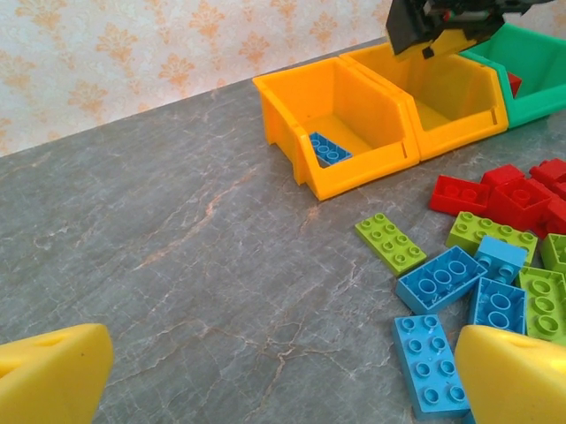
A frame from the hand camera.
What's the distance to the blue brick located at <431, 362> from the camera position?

23.2 cm

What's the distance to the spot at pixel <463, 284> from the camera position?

26.5 cm

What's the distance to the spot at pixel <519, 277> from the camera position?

27.4 cm

